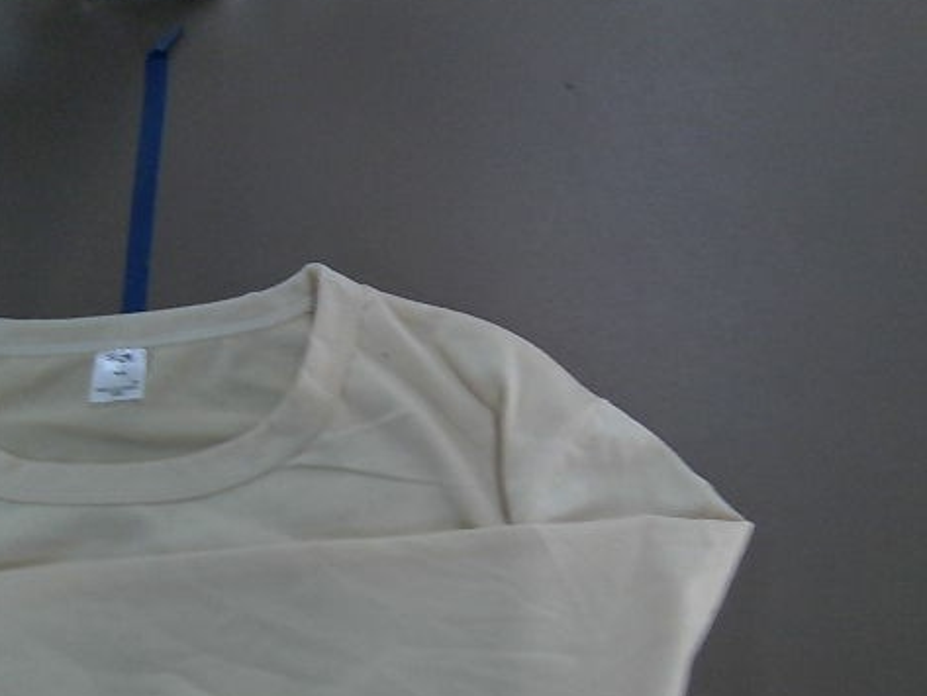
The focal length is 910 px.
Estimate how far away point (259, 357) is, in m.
0.372
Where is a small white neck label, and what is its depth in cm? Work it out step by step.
Location: (116, 379)
Opposite edges: (91, 376), (144, 376)
Span in the image = 144 - 91 = 53 px
Actual span ~ 2.2 cm
Depth = focal length * actual span / span in the image = 910 * 2.2 / 53 = 37.8 cm
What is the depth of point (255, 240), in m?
0.386
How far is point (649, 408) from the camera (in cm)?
36.6
